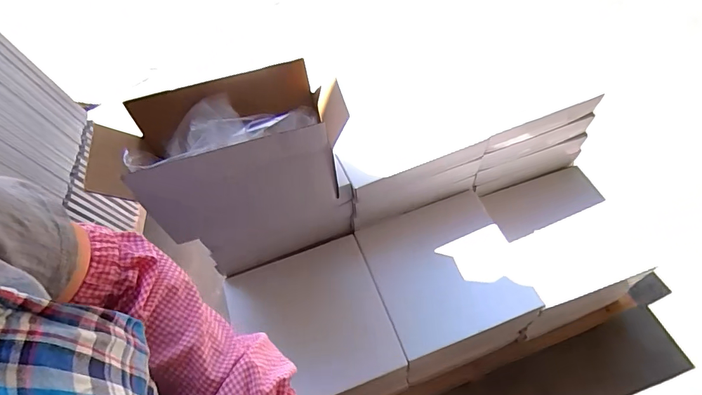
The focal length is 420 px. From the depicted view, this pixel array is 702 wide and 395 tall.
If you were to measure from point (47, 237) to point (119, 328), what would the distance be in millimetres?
101

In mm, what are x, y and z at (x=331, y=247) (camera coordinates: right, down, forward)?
(-45, 113, 952)

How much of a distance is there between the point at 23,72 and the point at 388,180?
0.847 m

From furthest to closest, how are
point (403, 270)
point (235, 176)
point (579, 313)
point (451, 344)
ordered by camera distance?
point (579, 313)
point (403, 270)
point (451, 344)
point (235, 176)

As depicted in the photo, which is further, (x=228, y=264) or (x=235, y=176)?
(x=228, y=264)

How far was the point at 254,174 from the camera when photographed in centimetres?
73.0

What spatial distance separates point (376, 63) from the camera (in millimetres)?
759

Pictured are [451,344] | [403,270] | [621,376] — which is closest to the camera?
[451,344]

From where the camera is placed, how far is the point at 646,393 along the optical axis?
44.73 inches

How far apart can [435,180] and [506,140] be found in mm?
191

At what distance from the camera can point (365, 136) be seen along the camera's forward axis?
3.232 feet

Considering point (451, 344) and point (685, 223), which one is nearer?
point (451, 344)

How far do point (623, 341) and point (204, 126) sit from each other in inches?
53.68

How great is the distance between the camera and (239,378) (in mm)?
339

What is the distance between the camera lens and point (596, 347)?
133.6cm

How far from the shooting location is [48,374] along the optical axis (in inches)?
6.76

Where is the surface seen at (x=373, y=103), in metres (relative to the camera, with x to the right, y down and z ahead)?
(0.047, -0.197, 0.882)

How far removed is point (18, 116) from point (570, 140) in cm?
129.2

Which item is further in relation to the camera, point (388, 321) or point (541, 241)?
point (541, 241)

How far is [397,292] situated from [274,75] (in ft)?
1.674

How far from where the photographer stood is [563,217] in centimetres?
102.8

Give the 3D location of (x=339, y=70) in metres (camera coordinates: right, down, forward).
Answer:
(-0.021, -0.235, 0.775)

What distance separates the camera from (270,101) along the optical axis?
0.770 m
